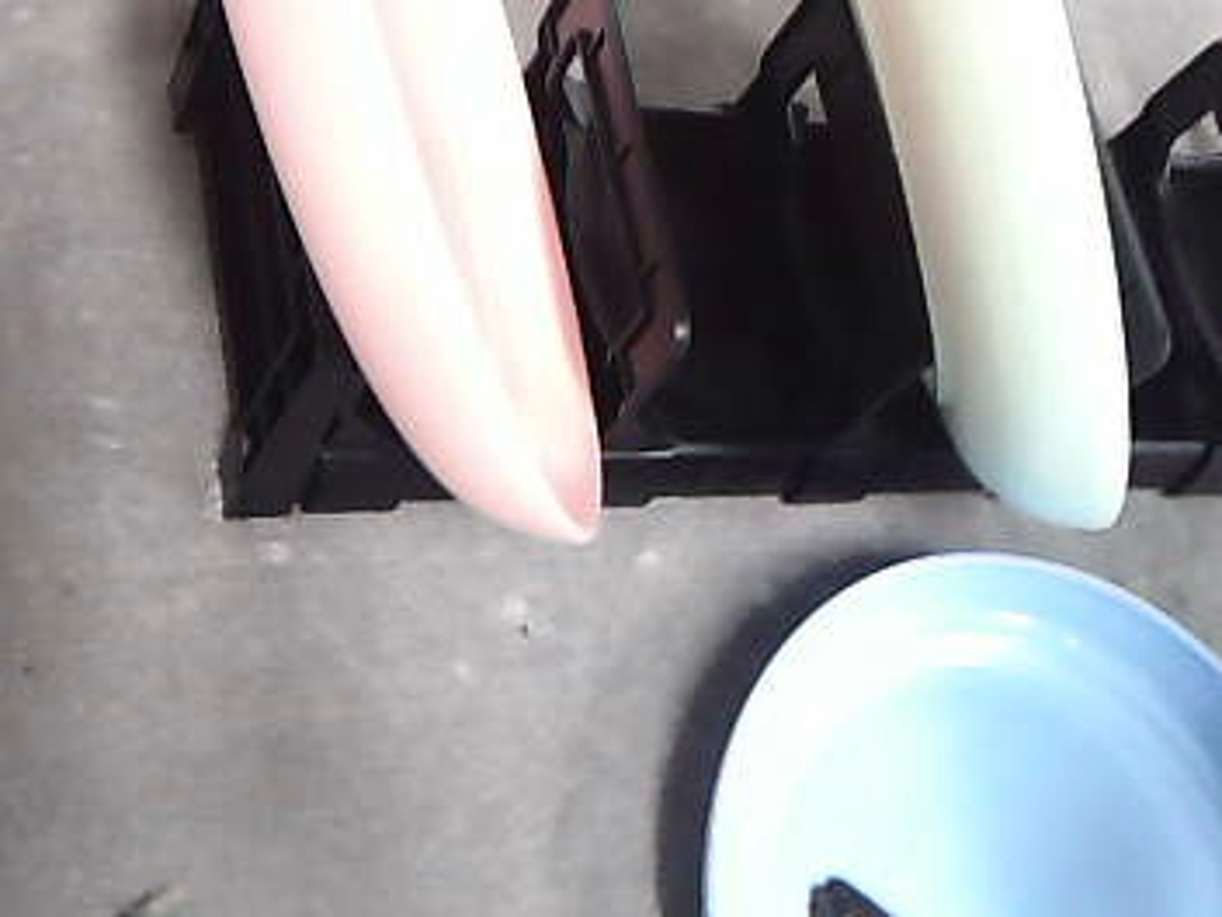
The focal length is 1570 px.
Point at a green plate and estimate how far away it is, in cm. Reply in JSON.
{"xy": [980, 109], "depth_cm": 29.3}
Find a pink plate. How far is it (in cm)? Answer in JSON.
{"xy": [383, 109], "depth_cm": 24.1}
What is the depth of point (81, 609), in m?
0.35
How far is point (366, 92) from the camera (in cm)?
23.9
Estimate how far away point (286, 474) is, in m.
0.35
